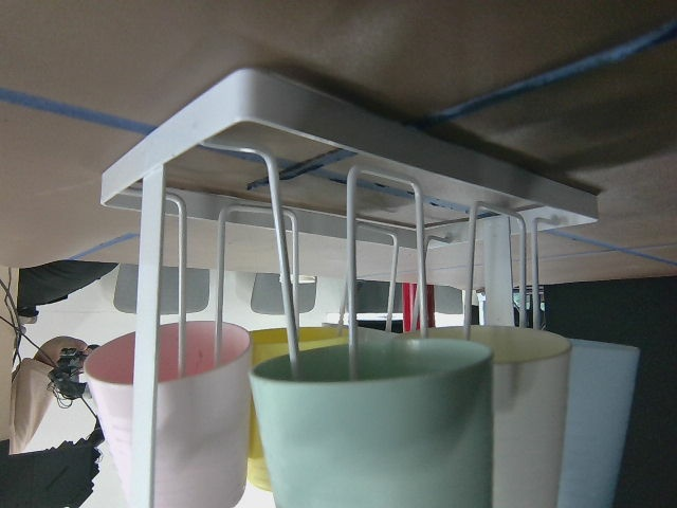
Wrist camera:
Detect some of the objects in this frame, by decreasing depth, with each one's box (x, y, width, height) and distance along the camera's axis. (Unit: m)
1. pink cup: [85, 322, 166, 186]; 0.212 m
2. white metal cup rack: [102, 69, 495, 439]; 0.200 m
3. light blue cup: [251, 339, 241, 169]; 0.120 m

